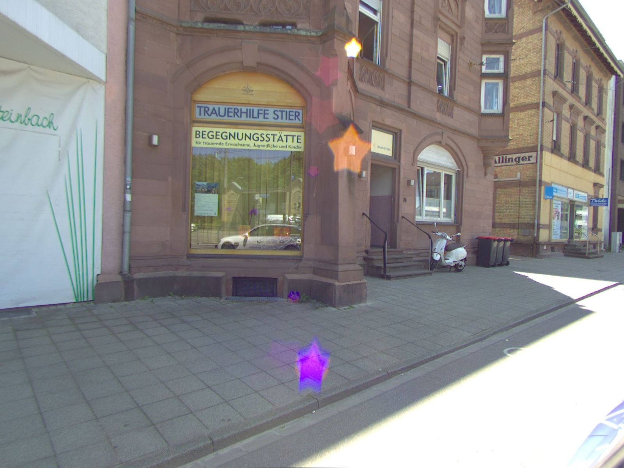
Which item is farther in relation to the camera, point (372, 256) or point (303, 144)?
point (372, 256)

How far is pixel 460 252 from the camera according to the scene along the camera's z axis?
11737mm

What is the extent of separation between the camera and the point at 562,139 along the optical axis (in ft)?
69.8

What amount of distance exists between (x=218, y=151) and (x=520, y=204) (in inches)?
708

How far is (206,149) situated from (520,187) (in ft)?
59.6

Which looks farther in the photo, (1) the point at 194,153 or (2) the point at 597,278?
(2) the point at 597,278

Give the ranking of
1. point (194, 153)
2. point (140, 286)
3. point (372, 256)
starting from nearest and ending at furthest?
point (140, 286), point (194, 153), point (372, 256)

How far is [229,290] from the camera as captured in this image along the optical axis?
6794 mm

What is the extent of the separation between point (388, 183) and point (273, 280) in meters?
5.78

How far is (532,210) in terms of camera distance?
19913 millimetres

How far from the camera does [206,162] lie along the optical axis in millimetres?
7443

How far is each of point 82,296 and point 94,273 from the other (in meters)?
0.37

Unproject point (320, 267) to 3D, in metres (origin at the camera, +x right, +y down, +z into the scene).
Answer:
(0.14, 0.57, 6.86)

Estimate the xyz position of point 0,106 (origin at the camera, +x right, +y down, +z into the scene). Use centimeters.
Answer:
(-415, -164, 503)

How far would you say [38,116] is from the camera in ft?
17.5

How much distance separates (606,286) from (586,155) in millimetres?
17794

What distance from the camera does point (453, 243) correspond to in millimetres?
11809

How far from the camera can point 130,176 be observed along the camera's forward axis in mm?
6136

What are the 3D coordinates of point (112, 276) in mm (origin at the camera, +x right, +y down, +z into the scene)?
(-3119, 646, 5980)

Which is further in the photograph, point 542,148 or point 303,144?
point 542,148

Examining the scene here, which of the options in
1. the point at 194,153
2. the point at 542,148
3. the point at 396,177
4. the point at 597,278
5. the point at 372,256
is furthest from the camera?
the point at 542,148

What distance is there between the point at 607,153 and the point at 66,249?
112ft

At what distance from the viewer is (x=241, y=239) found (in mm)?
7633
